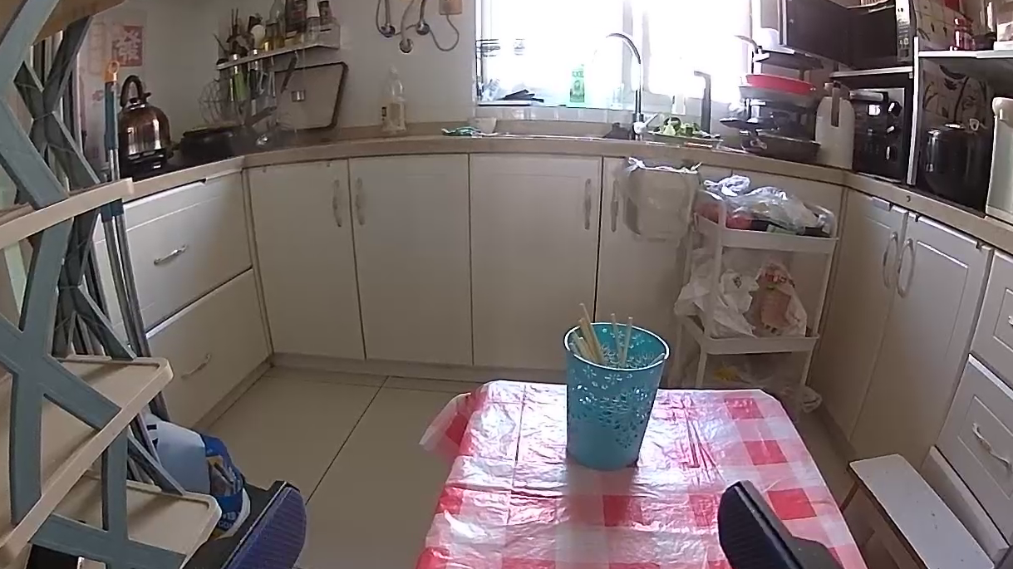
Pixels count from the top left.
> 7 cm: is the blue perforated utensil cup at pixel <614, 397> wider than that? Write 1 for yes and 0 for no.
1
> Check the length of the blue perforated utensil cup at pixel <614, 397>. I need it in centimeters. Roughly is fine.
around 20 cm
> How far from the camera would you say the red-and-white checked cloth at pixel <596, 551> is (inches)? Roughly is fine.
About 20 in.
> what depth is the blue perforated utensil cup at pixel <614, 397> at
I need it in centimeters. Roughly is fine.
Somewhere near 59 cm.
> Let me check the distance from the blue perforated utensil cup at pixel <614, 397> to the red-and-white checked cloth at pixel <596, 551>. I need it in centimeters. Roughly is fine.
I'd say 18 cm.
